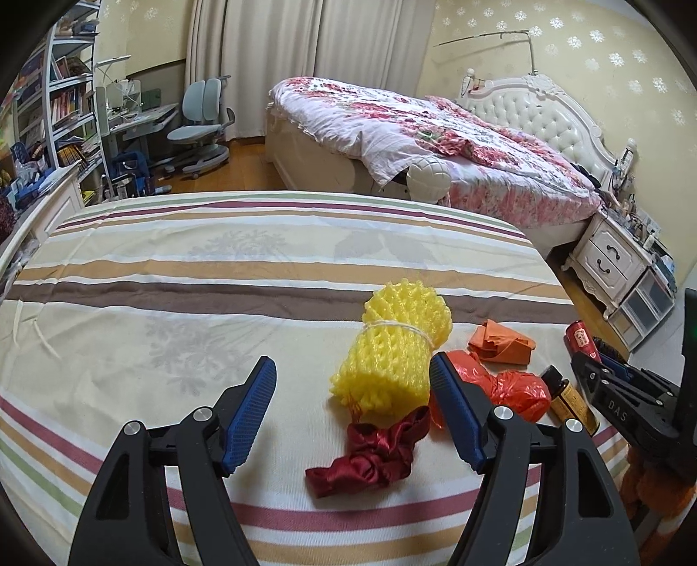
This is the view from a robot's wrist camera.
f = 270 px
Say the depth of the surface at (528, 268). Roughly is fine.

27 centimetres

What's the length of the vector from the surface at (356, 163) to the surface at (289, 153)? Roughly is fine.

96 centimetres

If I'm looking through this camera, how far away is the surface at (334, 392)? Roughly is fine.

14 centimetres

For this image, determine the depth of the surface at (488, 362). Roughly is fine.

18 centimetres

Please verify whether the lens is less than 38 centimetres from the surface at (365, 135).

no

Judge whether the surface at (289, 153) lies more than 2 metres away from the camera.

no

